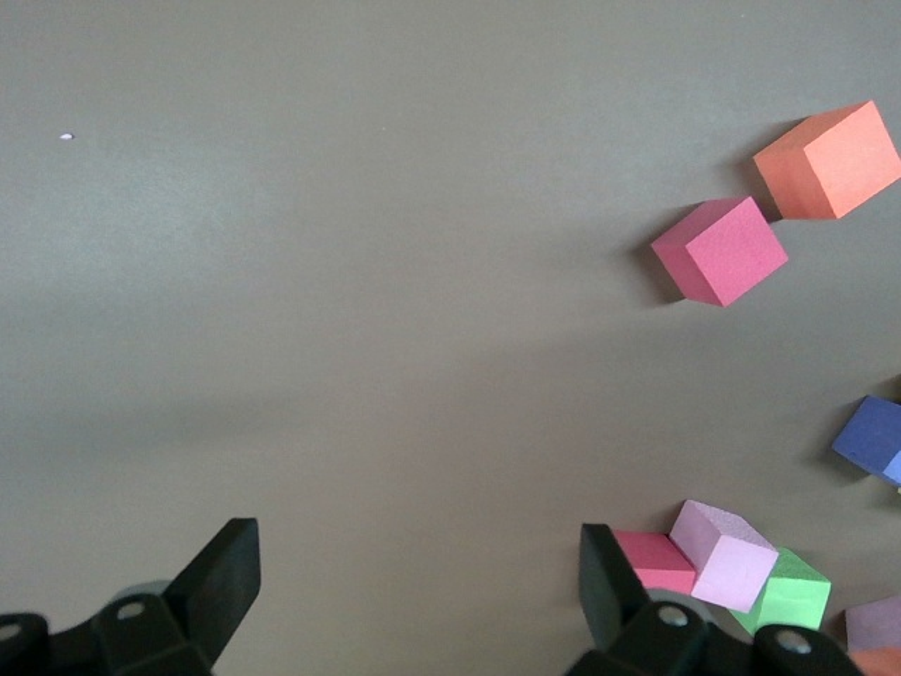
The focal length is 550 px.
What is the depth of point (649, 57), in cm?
42.7
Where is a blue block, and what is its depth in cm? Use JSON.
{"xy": [867, 440], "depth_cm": 48.4}
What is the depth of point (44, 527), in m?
0.466
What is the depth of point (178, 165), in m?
0.414
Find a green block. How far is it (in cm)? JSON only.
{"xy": [793, 597], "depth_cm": 47.5}
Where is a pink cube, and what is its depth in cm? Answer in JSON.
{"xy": [724, 247], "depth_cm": 40.4}
